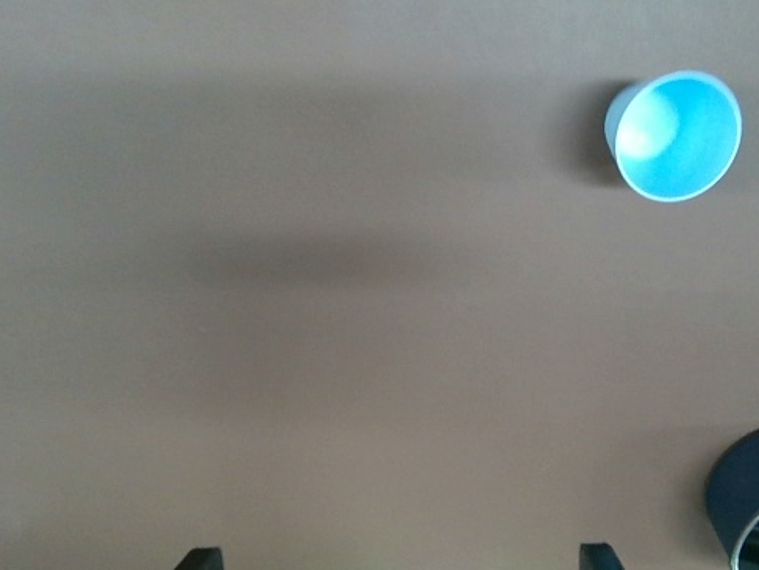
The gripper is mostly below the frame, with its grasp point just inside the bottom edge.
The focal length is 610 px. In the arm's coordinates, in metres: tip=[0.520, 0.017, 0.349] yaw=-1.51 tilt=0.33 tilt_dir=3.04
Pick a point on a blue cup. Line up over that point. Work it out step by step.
Blue cup: pixel (670, 127)
Going straight down, the gripper lands at: (449, 218)
Error right in the image ≈ 0.159 m
Error up in the image ≈ 0.071 m
Image right, in the arm's axes = (cos(yaw), sin(yaw)) = (cos(-1.51), sin(-1.51)) = (0.061, -0.998)
Image up, in the arm's axes = (-sin(yaw), cos(yaw)) = (0.998, 0.061)
Move = error right × image right + error up × image up = 0.159 × (0.061, -0.998) + 0.071 × (0.998, 0.061) = (0.081, -0.154) m
Goal = tip + move = (0.520, 0.017) + (0.081, -0.154) = (0.601, -0.137) m
Distance to move = √(0.081² + (-0.154)²) = 0.174 m
Lined up before moving (within 0.02 m)? 0.174 ≥ 0.02, so no
